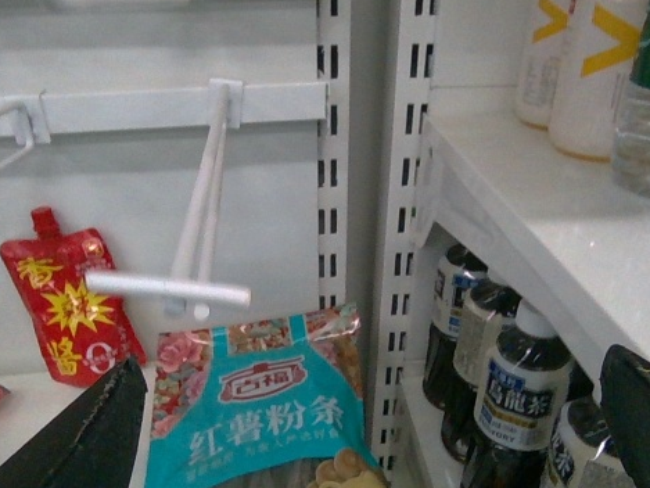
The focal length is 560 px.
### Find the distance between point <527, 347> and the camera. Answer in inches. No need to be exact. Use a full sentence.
The depth of point <527, 347> is 15 in.

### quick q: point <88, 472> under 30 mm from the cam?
No

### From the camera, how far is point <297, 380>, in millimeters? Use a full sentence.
The camera is separated from point <297, 380> by 476 mm.

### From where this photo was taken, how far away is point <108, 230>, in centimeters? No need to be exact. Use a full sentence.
Point <108, 230> lies at roughly 49 cm from the camera.

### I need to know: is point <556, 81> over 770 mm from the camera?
No

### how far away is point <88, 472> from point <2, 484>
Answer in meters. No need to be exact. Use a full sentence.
distance from point <2, 484> to point <88, 472> is roughly 0.01 m

